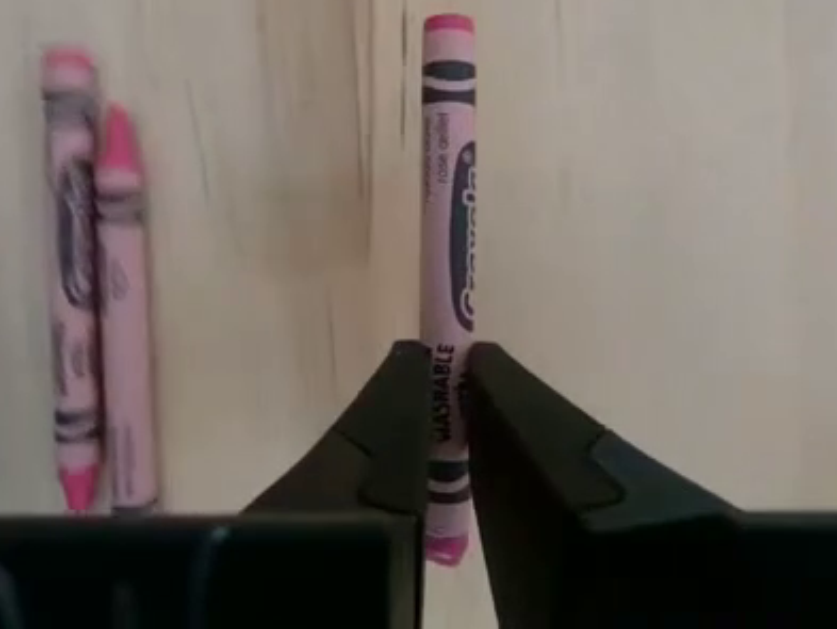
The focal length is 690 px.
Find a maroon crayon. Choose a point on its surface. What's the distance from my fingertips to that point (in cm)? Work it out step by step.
Where the fingertips would meet: pixel (453, 368), depth ≈ 10.9 cm
Maroon crayon: pixel (448, 246), depth ≈ 9.8 cm
Ahead = object depth − fingertip depth = 9.8 − 10.9 = -1.1 cm
Right of the fingertips ≈ -0.2 cm
Down from the fingertips ≈ -1.9 cm
Straight-line distance = √(ahead² + right² + down²) = √((-1.1)² + (-0.2)² + (-1.9)²) = 2.2 cm
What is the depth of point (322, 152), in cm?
13.7
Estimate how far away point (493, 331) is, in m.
0.142
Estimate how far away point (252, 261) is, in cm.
13.7
